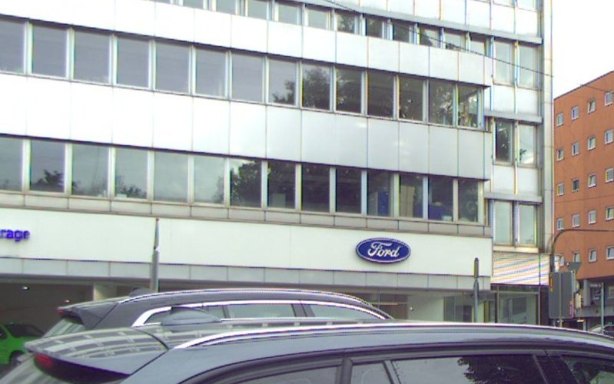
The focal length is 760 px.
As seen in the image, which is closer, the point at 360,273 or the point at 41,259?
the point at 41,259

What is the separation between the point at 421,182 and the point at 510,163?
7.44m

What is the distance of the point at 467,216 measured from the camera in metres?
28.6

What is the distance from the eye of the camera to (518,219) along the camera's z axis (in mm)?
35163

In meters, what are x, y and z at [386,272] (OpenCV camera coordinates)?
(2.93, 2.78, 27.10)

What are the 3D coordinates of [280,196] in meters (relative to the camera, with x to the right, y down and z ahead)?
(-0.92, 0.19, 28.98)

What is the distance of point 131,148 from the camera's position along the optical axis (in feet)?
91.0

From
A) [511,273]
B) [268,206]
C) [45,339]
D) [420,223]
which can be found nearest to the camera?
[45,339]

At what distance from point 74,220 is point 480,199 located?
58.3 feet

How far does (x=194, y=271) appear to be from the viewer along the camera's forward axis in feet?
82.2

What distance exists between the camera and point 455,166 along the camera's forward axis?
28607 millimetres

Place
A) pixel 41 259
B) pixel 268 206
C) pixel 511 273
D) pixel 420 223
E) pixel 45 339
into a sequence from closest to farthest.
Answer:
1. pixel 45 339
2. pixel 41 259
3. pixel 268 206
4. pixel 420 223
5. pixel 511 273

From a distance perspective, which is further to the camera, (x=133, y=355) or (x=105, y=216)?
(x=105, y=216)

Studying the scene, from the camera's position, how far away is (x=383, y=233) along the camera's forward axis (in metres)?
27.1

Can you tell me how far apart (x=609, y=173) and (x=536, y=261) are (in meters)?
49.9

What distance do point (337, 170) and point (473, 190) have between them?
18.1 ft

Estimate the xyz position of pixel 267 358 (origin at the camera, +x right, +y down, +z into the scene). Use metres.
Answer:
(-0.11, 0.44, 2.06)

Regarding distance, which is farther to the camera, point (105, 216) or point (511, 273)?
point (511, 273)

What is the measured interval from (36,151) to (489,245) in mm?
18190

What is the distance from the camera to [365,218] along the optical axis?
89.0ft

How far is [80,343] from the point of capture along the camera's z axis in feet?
6.98

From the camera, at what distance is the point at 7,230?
23.5 metres

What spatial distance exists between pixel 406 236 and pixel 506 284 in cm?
750
